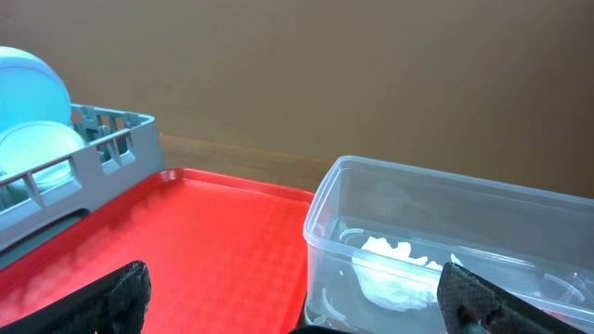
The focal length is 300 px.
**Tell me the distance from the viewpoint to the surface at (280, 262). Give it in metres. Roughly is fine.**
Roughly 0.35 metres from the viewpoint.

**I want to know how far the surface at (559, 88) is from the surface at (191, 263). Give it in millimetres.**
Roughly 604 millimetres in a straight line.

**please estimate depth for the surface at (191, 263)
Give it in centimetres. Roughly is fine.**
34 centimetres or so.

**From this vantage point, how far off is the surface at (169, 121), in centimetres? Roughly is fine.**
Depth: 69 centimetres.

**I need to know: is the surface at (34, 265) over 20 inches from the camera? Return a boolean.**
false

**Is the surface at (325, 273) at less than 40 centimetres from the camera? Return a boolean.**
true

